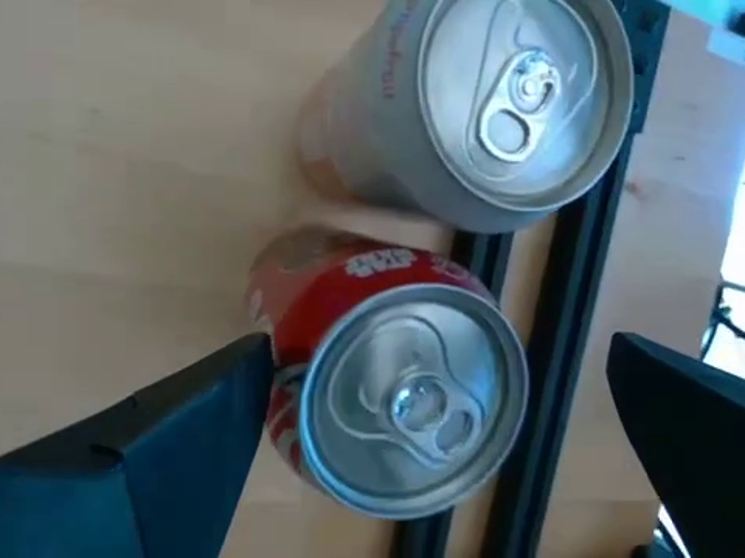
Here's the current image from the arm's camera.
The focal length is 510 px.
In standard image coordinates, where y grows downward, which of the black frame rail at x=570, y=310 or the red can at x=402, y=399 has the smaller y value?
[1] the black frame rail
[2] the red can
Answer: 1
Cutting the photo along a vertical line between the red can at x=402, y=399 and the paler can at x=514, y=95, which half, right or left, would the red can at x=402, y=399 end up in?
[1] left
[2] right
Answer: 1
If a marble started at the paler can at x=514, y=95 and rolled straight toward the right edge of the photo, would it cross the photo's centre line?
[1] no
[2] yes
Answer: 1
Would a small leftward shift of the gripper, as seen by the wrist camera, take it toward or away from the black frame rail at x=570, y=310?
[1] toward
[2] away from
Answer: 2
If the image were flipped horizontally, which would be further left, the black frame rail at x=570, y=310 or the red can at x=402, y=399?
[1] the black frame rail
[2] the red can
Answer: 1
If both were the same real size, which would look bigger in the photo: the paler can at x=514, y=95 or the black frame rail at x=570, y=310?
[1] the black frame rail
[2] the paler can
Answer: 2
